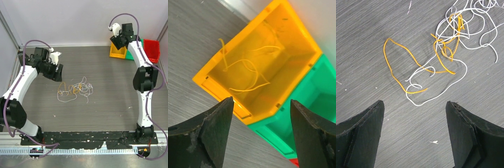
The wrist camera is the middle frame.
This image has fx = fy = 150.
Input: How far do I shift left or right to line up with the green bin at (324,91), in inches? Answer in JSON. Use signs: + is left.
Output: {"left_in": -5.6}
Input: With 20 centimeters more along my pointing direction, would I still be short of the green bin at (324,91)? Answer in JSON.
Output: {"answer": false}
